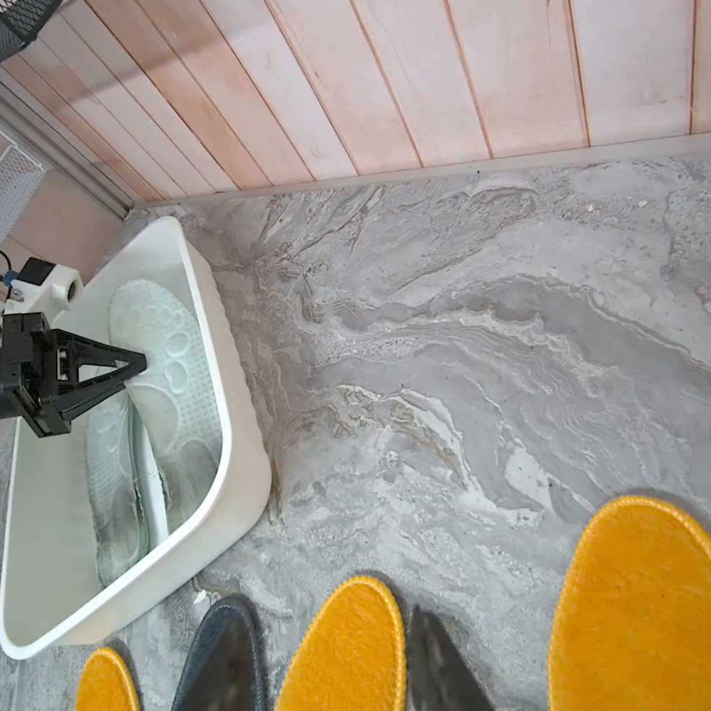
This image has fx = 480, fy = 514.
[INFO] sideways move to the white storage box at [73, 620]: left by 7 in
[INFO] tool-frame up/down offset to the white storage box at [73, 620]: down by 8 in
